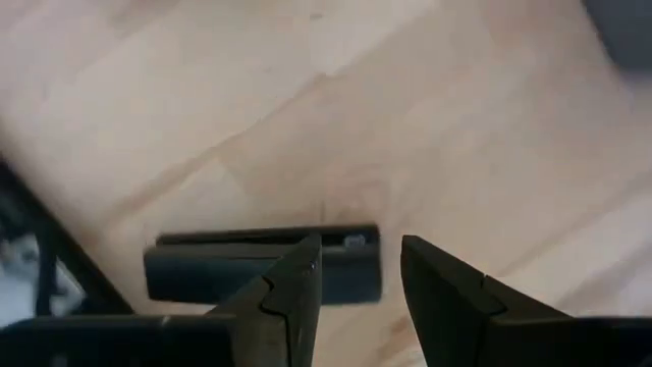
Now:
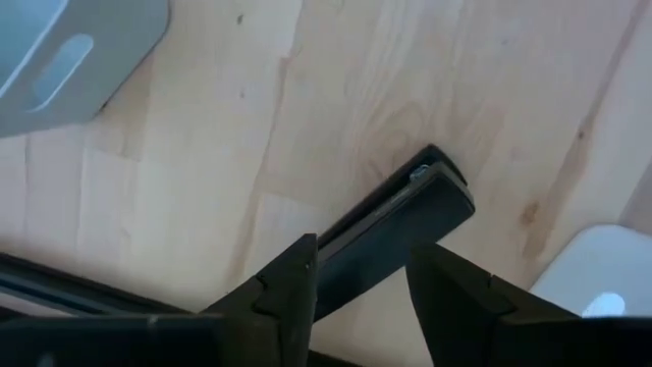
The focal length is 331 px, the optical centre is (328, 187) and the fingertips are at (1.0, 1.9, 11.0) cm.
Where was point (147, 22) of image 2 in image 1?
out of view
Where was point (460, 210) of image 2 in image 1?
[374, 291]
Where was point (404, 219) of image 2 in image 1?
[332, 272]
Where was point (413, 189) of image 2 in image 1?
[349, 251]
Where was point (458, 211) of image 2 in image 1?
[372, 291]
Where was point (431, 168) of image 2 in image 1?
[368, 243]
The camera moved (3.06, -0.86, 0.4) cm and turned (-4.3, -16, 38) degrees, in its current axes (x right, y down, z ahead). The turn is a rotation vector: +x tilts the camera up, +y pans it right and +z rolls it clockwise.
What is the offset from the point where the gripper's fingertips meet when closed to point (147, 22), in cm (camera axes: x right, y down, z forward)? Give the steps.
Same point in image 1: out of view, so can't triangulate
Estimated depth ≈ 19.4 cm
Right of the camera ≈ -10.8 cm
Down from the camera ≈ -9.8 cm
From the fingertips = (right, down, depth) − fingertips = (-10.8, -9.8, 19.4) − (1.0, 1.9, 11.0) = (-11.8, -11.7, 8.4) cm
Between the fingers? no
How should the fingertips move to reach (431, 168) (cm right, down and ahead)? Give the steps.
Same point in image 1: (368, 243)
Lens distortion: small
Without the rotation = (368, 243) rotated by (4.3, 16, -38) degrees = (481, 152)
Shift in x = 481 − 431 = 50 px
Pixels from centre = 481 − 328 = 153 px
Depth = (focal length × move right − pixels from centre × move ahead) ÷ shift = (331 × 3.06 − 153 × 0.4) ÷ 50 = (1012.86 − 61.2) ÷ 50 = 951.66 ÷ 50 = 19.0 cm
Right of the camera = (x − centre x) × depth ÷ focal length = (431 − 328) × 19.0 ÷ 331 = 5.9 cm
Down from the camera = (y − centre y) × depth ÷ focal length = (168 − 187) × 19.0 ÷ 331 = -1.1 cm
From the fingertips = (right, down, depth) − fingertips = (5.9, -1.1, 19.0) − (1.0, 1.9, 11.0) = (4.9, -3.0, 8.0) cm
Between the fingers? no
